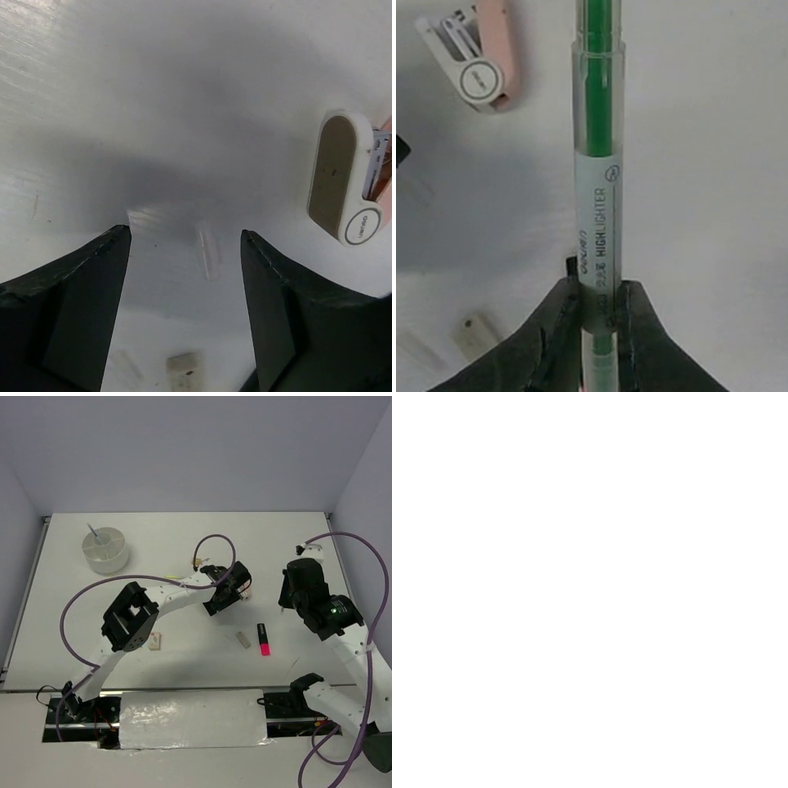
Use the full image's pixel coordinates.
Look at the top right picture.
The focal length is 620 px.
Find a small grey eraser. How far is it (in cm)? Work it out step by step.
Pixel: (477, 336)
Edges: (459, 347), (491, 323)
Span in pixels = √((491 − 459)² + (347 − 323)²) = 40 px
Actual span ≈ 2.2 cm
Distance from the camera = focal length × actual span ÷ span in pixels = 620 × 2.2 ÷ 40 = 34.1 cm
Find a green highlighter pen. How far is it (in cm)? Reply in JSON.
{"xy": [598, 158], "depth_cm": 12.1}
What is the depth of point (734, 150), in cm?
34.9
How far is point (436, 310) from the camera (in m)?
0.360
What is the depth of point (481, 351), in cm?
34.9
